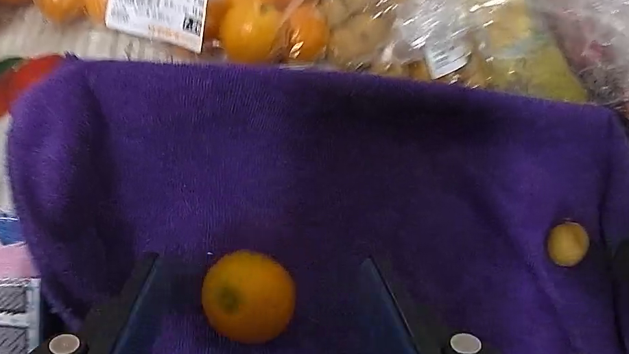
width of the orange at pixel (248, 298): 3.5 cm.
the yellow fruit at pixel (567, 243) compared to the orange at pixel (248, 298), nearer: The orange.
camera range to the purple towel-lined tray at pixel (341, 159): 19.4 cm.
